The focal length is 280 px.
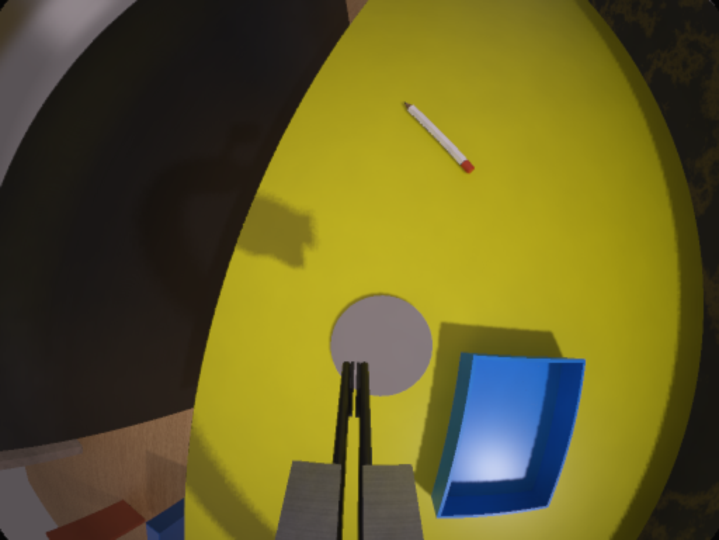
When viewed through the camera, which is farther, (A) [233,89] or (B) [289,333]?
(A) [233,89]

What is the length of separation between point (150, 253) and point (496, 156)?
0.643m

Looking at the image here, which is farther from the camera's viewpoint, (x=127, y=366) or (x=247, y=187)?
(x=247, y=187)

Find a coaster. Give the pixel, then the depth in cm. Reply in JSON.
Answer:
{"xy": [384, 343], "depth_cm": 22.7}

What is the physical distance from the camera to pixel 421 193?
0.258 metres

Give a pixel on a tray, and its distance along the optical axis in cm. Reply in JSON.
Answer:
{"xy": [507, 433], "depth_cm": 19.6}

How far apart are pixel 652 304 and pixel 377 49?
0.515m

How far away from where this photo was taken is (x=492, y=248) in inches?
9.42

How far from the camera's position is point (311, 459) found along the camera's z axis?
0.696 feet

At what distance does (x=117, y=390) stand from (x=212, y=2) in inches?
35.12

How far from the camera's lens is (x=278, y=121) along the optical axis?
823 mm

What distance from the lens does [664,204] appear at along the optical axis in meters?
0.222

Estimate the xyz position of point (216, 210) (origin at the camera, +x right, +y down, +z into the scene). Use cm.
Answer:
(-38.7, -16.2, 66.8)

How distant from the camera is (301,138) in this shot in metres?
0.289

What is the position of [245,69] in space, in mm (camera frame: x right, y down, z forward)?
(-309, -541, 563)

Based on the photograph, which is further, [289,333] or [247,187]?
[247,187]

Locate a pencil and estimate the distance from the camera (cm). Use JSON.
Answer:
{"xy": [440, 138], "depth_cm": 26.2}

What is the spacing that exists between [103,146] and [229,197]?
423mm

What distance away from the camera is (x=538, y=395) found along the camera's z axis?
201 mm

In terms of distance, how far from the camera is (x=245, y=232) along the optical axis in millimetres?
269
